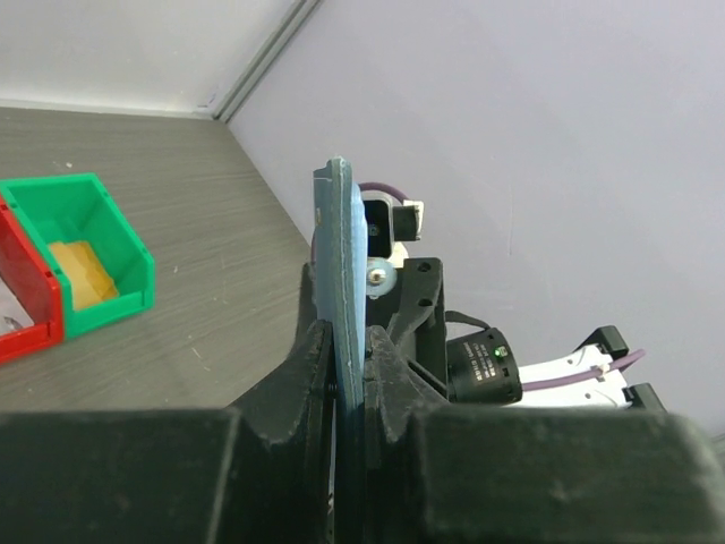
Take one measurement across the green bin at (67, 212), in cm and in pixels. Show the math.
Actual size ≈ 18.3 cm
Edge pixels: (54, 177), (119, 319)
Size in pixels = √((119 - 54)² + (319 - 177)²) = 156 px
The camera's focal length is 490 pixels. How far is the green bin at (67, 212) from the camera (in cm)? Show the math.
Distance from the camera = focal length × actual size / size in pixels = 490 × 18.3 / 156 = 57.5 cm
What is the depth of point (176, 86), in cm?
89.8
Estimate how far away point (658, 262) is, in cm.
72.6
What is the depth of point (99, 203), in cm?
61.0
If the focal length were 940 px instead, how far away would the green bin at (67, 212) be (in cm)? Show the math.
Distance from the camera = focal length × actual size / size in pixels = 940 × 18.3 / 156 = 110.3 cm
